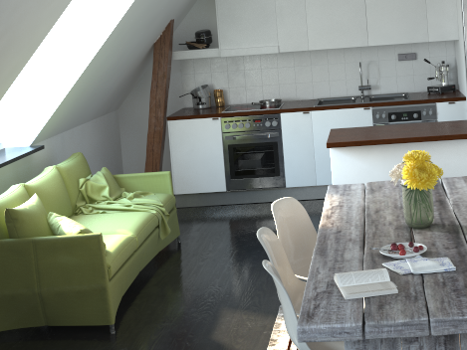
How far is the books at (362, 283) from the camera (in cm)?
340.6
